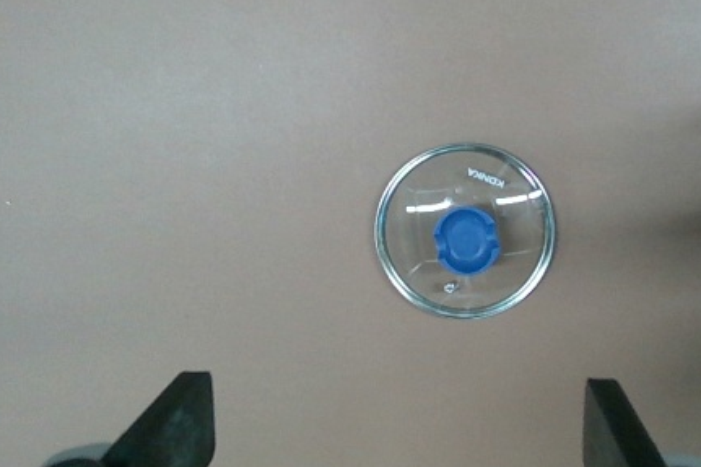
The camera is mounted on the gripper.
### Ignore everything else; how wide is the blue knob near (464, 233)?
Approximately 5.3 cm.

